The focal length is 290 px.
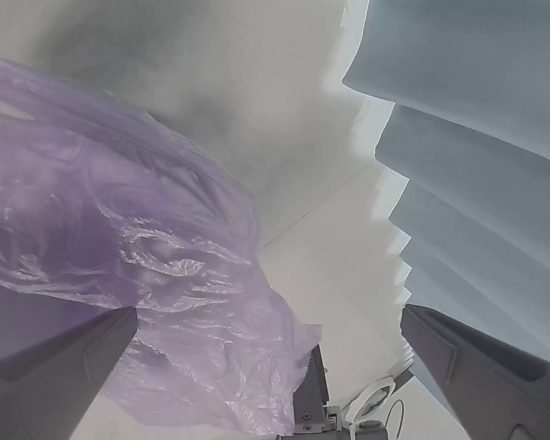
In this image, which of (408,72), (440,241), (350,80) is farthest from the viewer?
(440,241)

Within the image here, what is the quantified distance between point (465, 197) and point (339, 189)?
0.272m

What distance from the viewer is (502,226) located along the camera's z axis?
1.064 ft

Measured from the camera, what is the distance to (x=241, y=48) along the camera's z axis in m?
0.338

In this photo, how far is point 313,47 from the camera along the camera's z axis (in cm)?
38.5

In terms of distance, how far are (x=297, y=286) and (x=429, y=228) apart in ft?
1.100

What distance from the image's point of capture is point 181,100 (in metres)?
0.343

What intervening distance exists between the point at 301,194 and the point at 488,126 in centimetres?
36.0

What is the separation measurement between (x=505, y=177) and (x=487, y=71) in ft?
0.492

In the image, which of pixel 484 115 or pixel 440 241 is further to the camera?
pixel 440 241

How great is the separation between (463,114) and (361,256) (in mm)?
564

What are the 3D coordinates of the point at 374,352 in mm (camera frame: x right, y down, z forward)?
(511, 692, 1398)

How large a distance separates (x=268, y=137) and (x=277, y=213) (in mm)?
160

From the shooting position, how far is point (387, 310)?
113.0 centimetres

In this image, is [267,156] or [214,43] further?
[267,156]

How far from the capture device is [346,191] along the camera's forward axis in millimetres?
610

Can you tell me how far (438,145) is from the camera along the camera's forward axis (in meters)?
0.380

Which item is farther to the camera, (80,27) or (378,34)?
(378,34)

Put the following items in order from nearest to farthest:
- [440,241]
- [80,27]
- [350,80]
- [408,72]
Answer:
[80,27], [408,72], [350,80], [440,241]

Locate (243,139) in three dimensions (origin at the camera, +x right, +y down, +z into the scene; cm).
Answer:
(-4.8, -12.3, 42.6)

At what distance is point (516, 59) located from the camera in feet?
0.623

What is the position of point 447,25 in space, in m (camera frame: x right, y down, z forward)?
(0.197, -0.208, 0.242)

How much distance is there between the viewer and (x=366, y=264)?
0.805 meters
